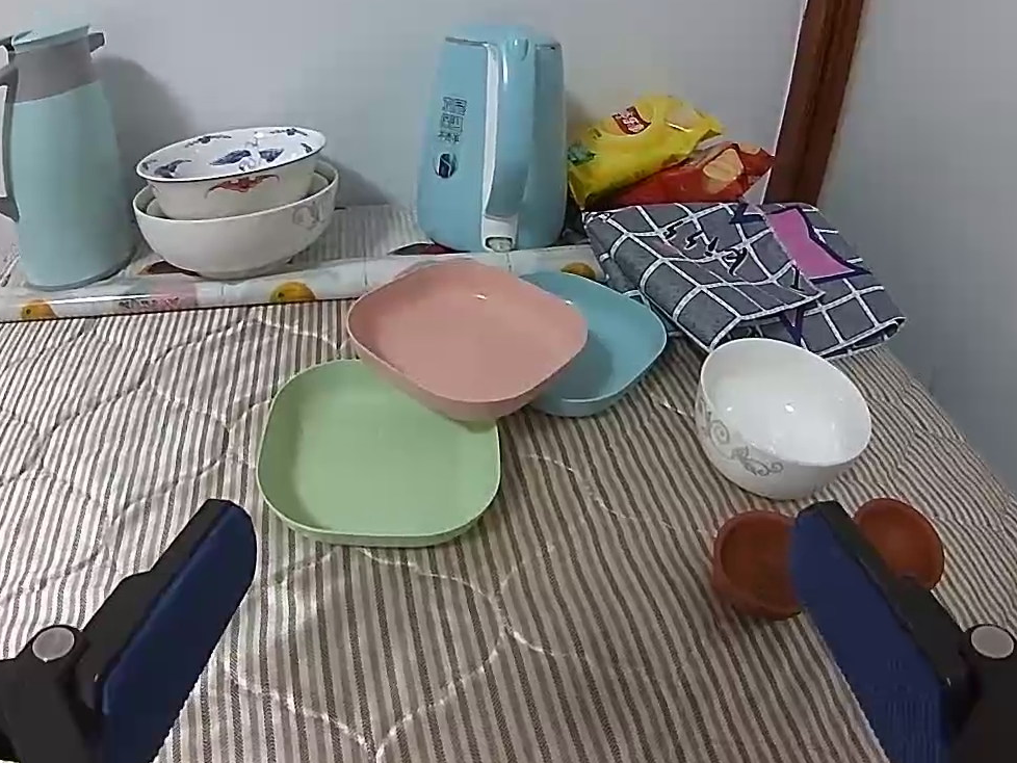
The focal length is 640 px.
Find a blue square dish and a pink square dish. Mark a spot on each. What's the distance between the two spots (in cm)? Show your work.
Blue square dish: pixel (624, 330), depth ≈ 50.2 cm
Pink square dish: pixel (462, 335), depth ≈ 44.6 cm
Difference in the image plane ≈ 12.3 cm
Depth difference = 50.2 - 44.6 = 5.6 cm
Distance = √(difference in the image plane² + depth difference²) = √(12.3² + 5.6²) = 13.5 cm
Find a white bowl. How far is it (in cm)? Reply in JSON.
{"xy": [780, 419], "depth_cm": 42.1}
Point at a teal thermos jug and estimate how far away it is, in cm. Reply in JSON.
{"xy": [63, 194], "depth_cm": 45.2}
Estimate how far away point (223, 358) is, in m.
0.451
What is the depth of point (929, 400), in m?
0.489
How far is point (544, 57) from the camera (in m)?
0.529
